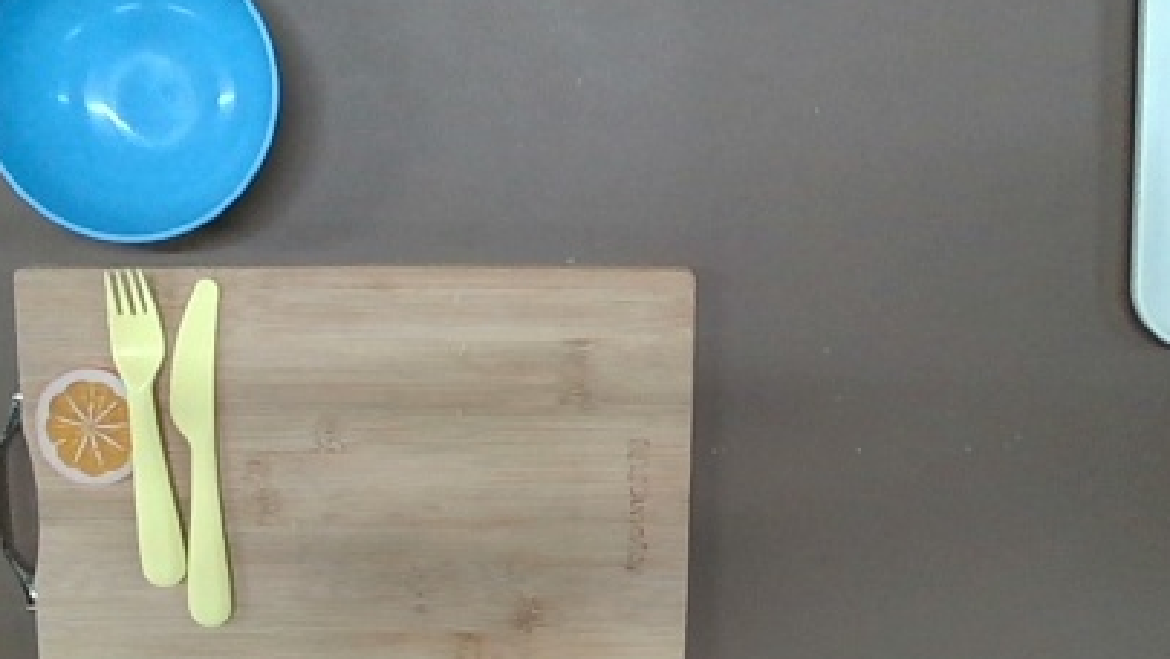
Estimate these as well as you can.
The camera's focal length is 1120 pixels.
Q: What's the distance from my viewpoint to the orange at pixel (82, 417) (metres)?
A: 0.54 m
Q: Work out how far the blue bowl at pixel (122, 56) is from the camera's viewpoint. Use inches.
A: 20 in
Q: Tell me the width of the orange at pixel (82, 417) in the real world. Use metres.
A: 0.05 m
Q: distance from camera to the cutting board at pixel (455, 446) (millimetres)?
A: 551 mm
